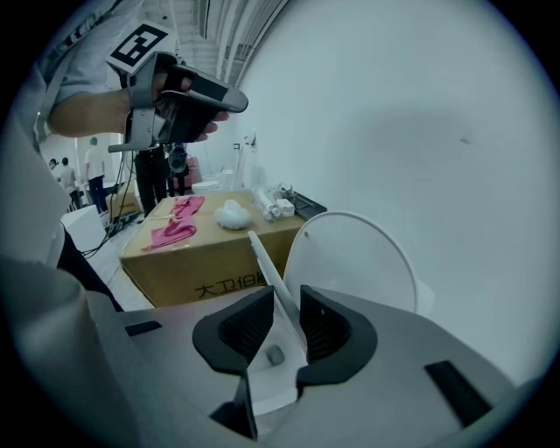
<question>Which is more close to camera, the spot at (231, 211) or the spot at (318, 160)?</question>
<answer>the spot at (231, 211)</answer>
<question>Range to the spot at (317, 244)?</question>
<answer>31.1 centimeters</answer>
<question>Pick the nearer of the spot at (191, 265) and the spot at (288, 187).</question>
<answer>the spot at (191, 265)</answer>
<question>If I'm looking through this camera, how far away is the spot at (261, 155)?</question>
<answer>123.3 centimeters</answer>
